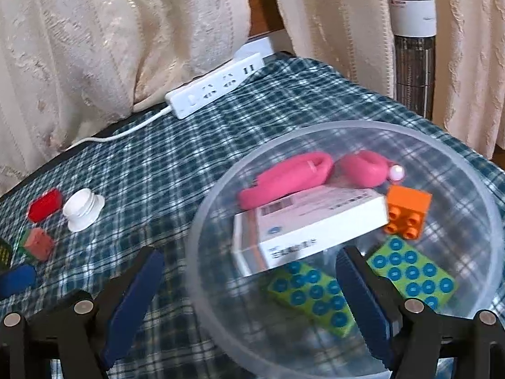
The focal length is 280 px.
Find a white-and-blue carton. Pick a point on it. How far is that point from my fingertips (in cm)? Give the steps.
Where the fingertips would meet: pixel (253, 252), depth ≈ 12.9 cm
White-and-blue carton: pixel (308, 223), depth ≈ 16.8 cm
Ahead = object depth - fingertip depth = 16.8 - 12.9 = 3.9 cm
Right of the fingertips ≈ 3.4 cm
Down from the fingertips ≈ -0.7 cm
Total distance = √(ahead² + right² + down²) = √(3.9² + 3.4² + (-0.7)²) = 5.2 cm
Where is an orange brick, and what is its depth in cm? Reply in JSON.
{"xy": [407, 209], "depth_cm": 16.5}
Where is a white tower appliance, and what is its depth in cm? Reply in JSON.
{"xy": [412, 37], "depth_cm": 44.7}
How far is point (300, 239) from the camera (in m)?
0.167
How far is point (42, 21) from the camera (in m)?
0.348
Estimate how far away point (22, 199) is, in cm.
43.4
